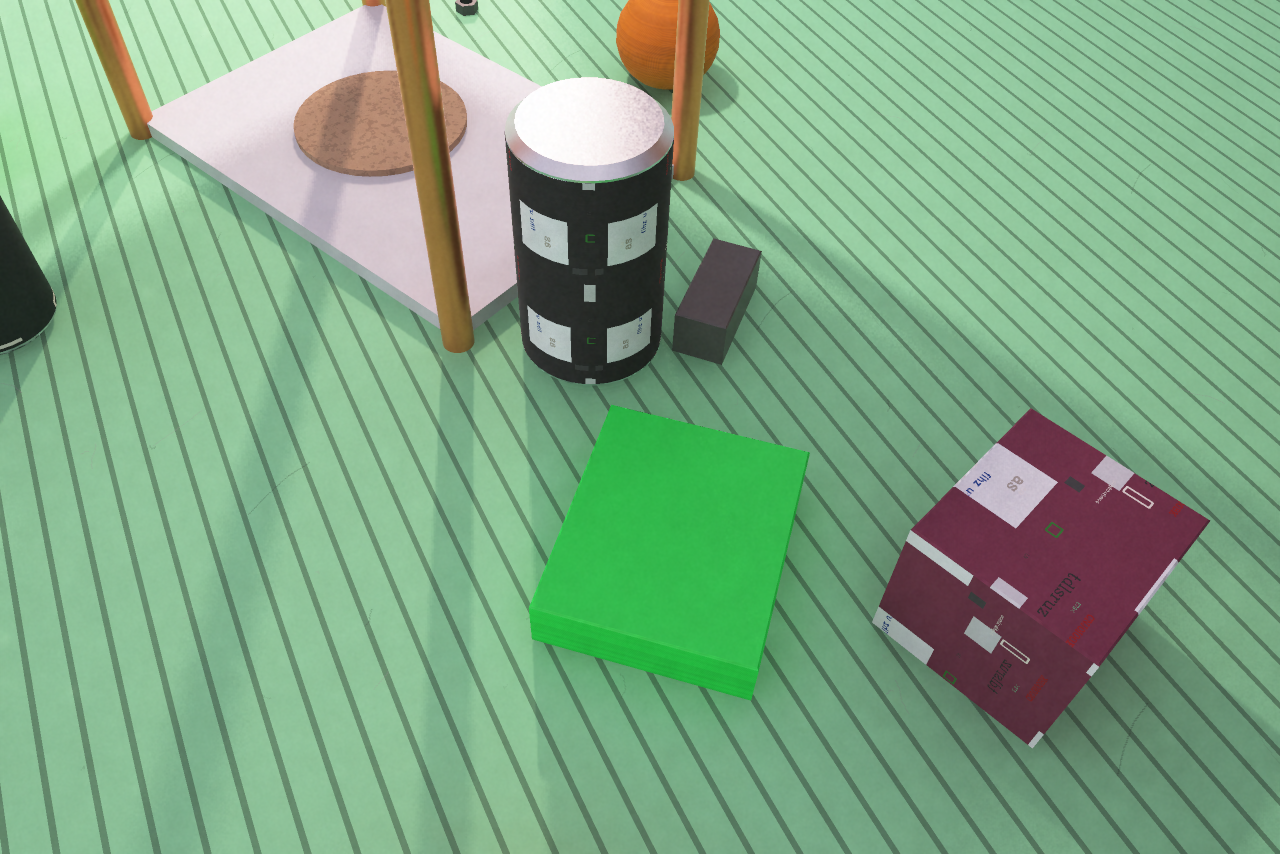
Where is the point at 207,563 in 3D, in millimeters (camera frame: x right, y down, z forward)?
(-172, 54, 413)

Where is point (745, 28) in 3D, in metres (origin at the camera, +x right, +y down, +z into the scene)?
(0.069, -0.260, 0.679)

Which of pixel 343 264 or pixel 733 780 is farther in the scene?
pixel 343 264

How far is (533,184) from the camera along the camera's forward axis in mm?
395

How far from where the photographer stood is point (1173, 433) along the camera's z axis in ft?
1.544

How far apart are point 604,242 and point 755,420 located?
11.3 centimetres

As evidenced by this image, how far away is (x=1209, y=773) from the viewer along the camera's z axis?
1.216 ft

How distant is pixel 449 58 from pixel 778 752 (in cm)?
45.7

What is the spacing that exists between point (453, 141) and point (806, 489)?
0.282 meters

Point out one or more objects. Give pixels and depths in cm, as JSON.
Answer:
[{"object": "can", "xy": [590, 226], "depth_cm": 40.1}, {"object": "box", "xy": [672, 551], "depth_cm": 39.3}]

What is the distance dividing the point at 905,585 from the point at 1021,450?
2.54 inches

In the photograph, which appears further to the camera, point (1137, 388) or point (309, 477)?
point (1137, 388)

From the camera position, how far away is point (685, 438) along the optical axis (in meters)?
0.428

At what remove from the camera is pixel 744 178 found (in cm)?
57.9

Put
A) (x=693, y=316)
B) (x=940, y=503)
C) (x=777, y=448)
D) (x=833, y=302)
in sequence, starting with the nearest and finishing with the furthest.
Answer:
(x=940, y=503)
(x=777, y=448)
(x=693, y=316)
(x=833, y=302)

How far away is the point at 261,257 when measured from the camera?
526 mm

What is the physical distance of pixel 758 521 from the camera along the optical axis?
40.3 cm

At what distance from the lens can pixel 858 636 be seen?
1.315 feet
